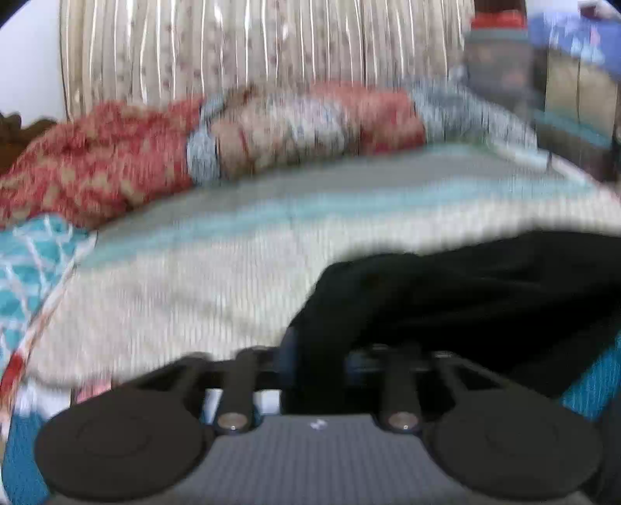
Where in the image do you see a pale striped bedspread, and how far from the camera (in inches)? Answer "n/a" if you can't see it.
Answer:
233,241, 17.0 inches
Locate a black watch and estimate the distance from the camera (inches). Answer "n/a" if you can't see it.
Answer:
n/a
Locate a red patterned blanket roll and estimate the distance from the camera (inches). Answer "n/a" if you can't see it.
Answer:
117,163, 23.4 inches
